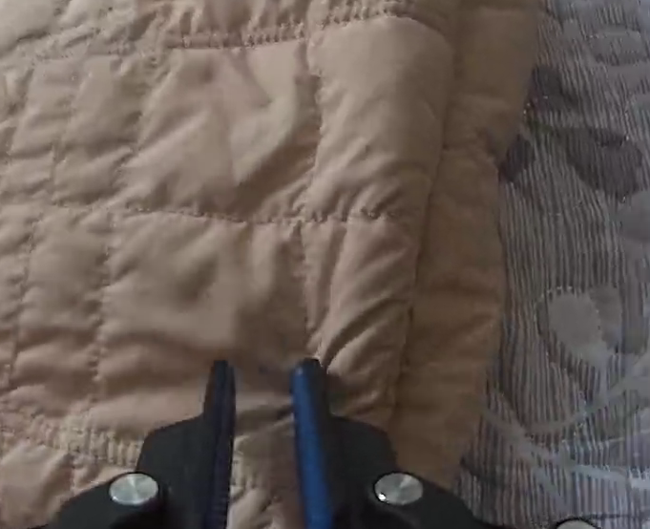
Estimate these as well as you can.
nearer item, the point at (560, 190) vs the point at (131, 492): the point at (131, 492)
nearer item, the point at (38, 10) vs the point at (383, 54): the point at (383, 54)
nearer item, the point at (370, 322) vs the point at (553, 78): the point at (370, 322)
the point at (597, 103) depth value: 17.3 centimetres
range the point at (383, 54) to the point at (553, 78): 8.0 centimetres
